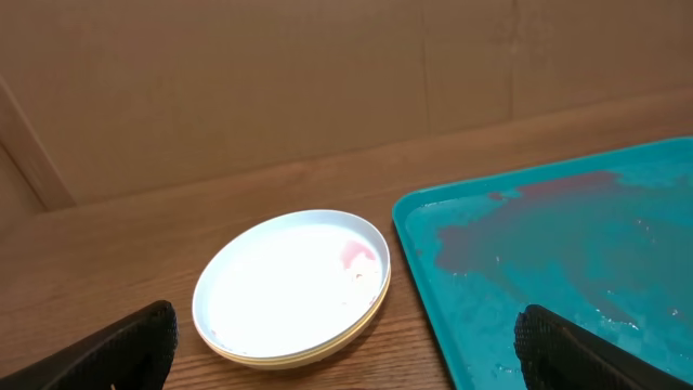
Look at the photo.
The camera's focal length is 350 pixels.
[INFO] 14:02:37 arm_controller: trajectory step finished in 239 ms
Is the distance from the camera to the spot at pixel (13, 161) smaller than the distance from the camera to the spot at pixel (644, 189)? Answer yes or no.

No.

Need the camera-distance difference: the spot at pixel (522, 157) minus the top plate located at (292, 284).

Roughly 14 centimeters.

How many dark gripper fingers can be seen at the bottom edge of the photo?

Two

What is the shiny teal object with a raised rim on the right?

It is a tray.

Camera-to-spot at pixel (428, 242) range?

Roughly 37 centimeters.

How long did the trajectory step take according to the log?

239 ms

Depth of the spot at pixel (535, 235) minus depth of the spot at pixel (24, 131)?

Roughly -23 centimeters.

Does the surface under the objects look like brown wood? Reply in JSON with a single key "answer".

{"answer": "yes"}

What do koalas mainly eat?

Koalas mainly eat eucalyptus leaves.

